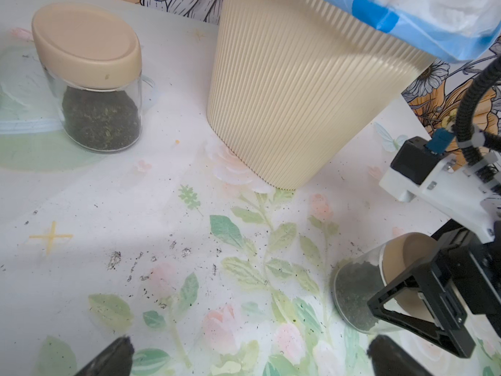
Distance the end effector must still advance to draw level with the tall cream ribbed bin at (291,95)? 21.4 cm
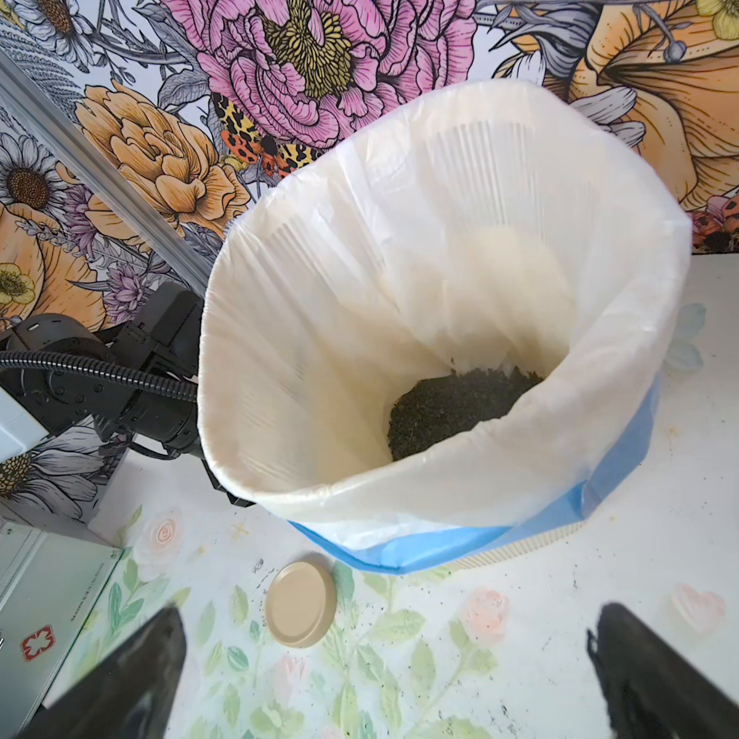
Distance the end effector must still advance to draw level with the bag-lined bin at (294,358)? 24.7 cm
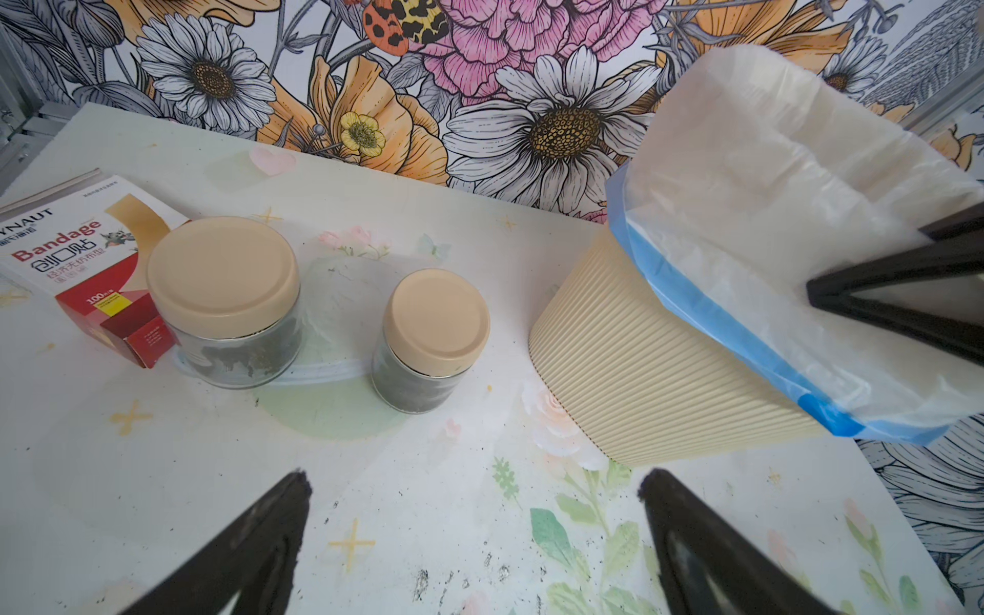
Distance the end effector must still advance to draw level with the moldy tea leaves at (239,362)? 14.0 cm
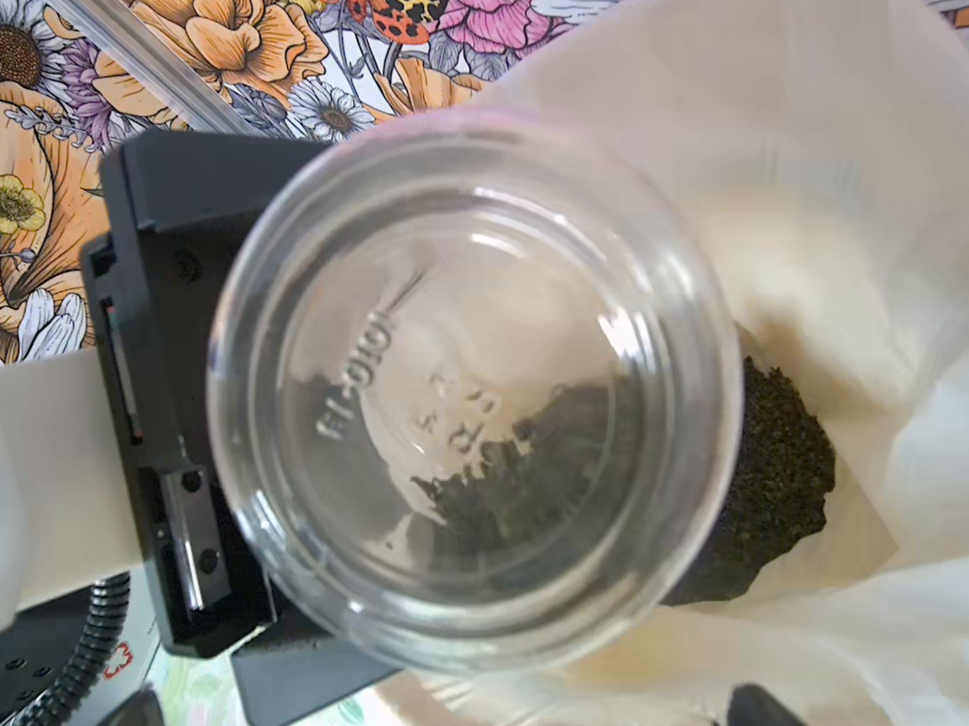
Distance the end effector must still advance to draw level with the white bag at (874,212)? 17.0 cm
